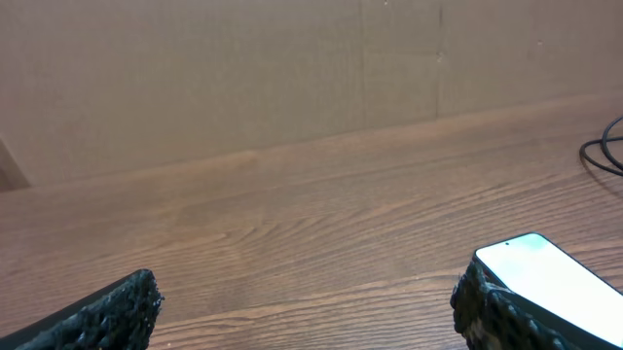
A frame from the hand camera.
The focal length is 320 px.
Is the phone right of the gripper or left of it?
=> right
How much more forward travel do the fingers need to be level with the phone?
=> approximately 15.1 centimeters
